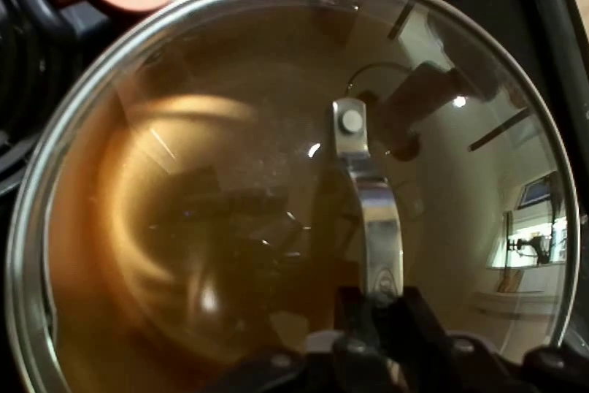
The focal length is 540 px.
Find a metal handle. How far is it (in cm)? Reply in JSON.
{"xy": [381, 278], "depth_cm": 16.2}
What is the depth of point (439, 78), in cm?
21.7
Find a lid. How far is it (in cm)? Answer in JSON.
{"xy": [277, 126], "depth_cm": 22.1}
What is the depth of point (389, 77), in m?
0.218
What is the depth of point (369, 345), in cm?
13.0
